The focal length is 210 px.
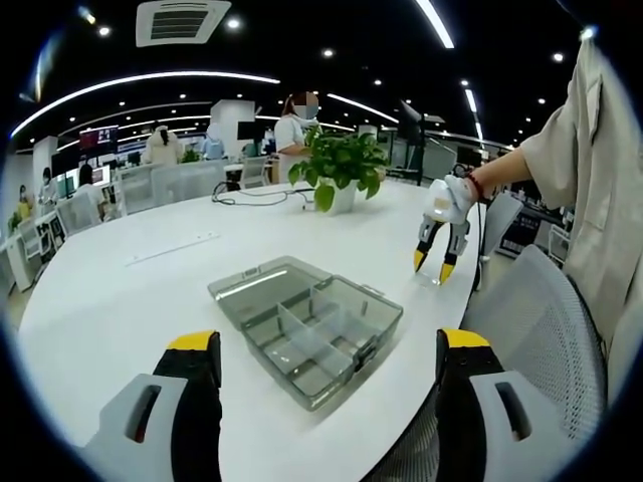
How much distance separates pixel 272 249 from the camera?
48.1 centimetres

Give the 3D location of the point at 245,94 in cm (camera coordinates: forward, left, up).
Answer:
(433.9, 213.2, 383.1)

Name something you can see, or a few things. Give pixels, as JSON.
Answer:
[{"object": "smoky grey see-through box", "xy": [306, 325]}, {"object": "loose beige sleeve", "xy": [568, 141]}]

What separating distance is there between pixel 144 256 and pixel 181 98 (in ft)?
18.706

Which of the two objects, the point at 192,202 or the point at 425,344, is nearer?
the point at 425,344

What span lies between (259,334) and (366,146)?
2.159ft

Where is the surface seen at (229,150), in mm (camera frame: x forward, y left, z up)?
(4375, 2317, 2150)

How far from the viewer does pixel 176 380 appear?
54 millimetres

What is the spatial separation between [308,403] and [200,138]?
6.703 metres

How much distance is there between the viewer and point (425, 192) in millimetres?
1503

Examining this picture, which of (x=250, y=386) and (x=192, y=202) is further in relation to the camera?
(x=192, y=202)

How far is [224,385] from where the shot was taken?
0.170 m

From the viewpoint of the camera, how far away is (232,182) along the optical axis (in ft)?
9.158

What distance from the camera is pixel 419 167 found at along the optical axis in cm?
201.2

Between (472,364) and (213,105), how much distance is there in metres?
6.459

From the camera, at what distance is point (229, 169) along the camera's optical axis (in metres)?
2.752

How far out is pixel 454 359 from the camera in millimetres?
71

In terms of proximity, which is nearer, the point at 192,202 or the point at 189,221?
the point at 189,221
